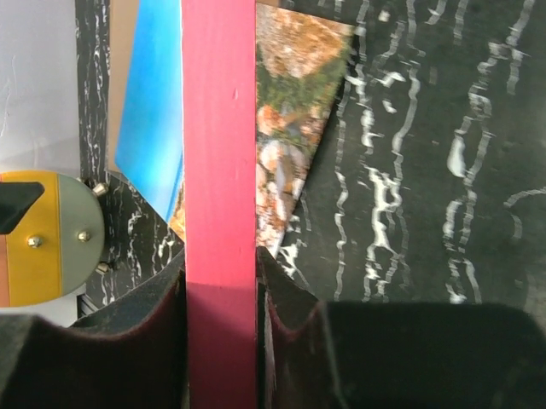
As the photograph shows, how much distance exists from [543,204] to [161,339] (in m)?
0.24

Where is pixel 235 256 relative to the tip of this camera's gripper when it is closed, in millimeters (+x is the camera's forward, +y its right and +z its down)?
(-49, 10, -5)

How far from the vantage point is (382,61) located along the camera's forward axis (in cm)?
29.1

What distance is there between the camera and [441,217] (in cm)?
26.9

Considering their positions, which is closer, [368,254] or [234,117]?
[234,117]

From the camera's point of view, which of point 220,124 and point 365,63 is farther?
point 365,63

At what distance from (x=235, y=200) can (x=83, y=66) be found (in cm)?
77.6

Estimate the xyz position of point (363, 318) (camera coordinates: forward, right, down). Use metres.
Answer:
(0.034, 0.008, 0.010)

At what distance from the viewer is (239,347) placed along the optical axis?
9.9cm

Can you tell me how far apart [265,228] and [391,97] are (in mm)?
175

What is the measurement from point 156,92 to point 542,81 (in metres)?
0.44

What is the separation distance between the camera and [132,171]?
0.59m

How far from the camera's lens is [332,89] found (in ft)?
1.04

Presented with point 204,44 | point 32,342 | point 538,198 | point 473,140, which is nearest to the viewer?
point 32,342

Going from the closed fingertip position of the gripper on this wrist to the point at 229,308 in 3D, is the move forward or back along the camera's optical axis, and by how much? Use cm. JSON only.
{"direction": "back", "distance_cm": 4.9}

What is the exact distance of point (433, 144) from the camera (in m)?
0.27

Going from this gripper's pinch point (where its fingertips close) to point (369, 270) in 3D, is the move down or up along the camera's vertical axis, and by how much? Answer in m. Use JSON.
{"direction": "down", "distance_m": 0.035}

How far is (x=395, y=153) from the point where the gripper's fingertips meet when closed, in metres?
0.19

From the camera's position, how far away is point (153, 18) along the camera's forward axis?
0.51 metres

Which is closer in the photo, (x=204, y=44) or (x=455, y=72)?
(x=204, y=44)

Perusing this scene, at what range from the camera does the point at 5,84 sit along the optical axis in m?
0.69

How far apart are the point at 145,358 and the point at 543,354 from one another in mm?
57

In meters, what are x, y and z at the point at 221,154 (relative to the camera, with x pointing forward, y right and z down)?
(0.098, -0.014, -0.013)

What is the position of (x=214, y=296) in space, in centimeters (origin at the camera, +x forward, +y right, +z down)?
(9.9, -1.6, 2.5)

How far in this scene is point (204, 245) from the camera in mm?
98

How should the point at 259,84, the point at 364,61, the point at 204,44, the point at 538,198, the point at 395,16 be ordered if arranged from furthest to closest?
1. the point at 259,84
2. the point at 364,61
3. the point at 395,16
4. the point at 538,198
5. the point at 204,44

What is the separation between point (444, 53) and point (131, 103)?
1.541 ft
